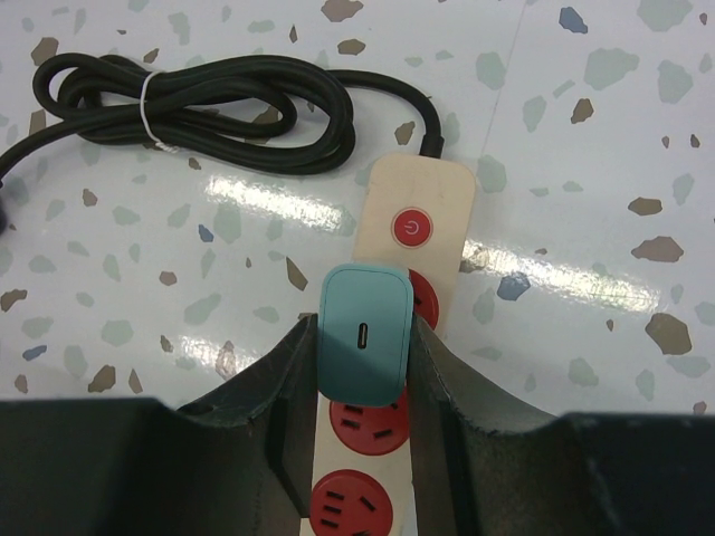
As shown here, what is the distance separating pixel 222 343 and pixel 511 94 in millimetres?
190

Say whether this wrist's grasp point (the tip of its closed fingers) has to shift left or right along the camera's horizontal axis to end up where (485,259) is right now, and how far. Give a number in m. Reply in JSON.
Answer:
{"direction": "right", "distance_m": 0.058}

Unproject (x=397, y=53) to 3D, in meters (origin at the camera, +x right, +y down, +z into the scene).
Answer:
(0.015, -0.110, 0.216)

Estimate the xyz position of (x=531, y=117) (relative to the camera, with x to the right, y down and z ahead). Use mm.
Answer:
(78, -74, 206)

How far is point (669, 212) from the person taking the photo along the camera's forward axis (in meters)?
0.20

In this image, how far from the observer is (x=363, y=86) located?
0.718 ft

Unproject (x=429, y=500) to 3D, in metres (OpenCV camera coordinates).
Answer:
(0.013, 0.045, 0.087)

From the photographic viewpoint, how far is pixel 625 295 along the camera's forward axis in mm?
199

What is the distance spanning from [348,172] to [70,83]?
0.15 metres

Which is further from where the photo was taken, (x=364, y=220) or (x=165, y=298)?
(x=165, y=298)

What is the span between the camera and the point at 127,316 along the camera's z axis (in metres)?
0.24

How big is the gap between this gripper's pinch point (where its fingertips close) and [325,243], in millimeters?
81

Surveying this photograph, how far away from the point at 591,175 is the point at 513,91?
0.178ft

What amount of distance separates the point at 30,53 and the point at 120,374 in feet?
0.63

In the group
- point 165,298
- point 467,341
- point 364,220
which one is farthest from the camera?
point 165,298

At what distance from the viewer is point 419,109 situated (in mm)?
205

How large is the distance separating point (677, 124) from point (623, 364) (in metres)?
0.11

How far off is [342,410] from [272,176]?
121 millimetres

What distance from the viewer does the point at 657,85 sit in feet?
0.65

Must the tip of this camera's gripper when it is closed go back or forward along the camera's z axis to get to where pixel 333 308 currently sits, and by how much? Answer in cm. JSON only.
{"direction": "back", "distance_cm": 1.9}

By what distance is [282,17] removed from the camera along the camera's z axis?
0.741 feet

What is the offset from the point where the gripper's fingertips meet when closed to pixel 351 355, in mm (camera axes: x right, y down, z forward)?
(-3, 6, -21)

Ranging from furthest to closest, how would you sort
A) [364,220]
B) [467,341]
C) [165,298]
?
[165,298]
[467,341]
[364,220]

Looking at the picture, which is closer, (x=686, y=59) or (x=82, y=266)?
(x=686, y=59)

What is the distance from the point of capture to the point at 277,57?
0.608ft

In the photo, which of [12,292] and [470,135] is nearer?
[470,135]

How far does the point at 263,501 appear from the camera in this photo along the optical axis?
7.3cm
